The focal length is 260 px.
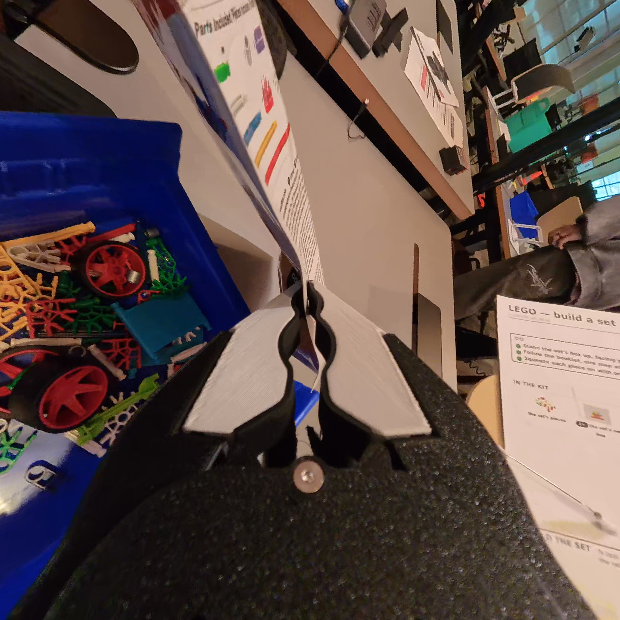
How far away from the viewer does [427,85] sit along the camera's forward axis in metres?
0.655

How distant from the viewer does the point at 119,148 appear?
0.151 metres

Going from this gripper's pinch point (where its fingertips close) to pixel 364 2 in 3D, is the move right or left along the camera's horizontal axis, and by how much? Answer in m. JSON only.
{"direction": "right", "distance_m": 0.090}

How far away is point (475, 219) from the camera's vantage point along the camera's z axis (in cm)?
233.9

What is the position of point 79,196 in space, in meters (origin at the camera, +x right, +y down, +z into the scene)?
(-0.148, -0.073, 0.168)

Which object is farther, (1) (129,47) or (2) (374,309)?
(2) (374,309)

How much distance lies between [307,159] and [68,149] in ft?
1.103

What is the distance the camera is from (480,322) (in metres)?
2.390

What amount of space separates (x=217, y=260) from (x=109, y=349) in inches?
4.18

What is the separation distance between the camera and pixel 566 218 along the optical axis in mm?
1580

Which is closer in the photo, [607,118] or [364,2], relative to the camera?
[364,2]

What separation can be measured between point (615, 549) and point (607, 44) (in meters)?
8.033

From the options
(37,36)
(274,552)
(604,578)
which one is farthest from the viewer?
(37,36)

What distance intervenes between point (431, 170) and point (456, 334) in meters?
1.829

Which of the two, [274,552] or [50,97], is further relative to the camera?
[50,97]

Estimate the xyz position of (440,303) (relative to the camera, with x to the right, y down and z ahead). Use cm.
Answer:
(30.0, -1.5, 59.9)

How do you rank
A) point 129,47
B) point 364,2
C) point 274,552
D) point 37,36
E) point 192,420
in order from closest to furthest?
point 274,552, point 192,420, point 37,36, point 129,47, point 364,2

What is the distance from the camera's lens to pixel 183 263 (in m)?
0.236

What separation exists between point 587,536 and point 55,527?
37.8 centimetres

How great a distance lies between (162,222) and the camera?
223 mm

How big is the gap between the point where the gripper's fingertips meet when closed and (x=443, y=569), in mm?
127

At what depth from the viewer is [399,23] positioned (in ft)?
1.803

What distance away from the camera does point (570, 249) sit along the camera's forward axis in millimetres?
1051

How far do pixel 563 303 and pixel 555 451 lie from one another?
1.282 meters

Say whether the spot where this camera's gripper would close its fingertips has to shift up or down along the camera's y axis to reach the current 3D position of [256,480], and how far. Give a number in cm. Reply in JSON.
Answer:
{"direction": "down", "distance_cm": 4.8}

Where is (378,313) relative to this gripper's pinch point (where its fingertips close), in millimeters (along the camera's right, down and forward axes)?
(118, 21, 293)

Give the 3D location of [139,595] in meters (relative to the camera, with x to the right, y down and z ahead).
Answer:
(-0.025, 0.041, 0.038)
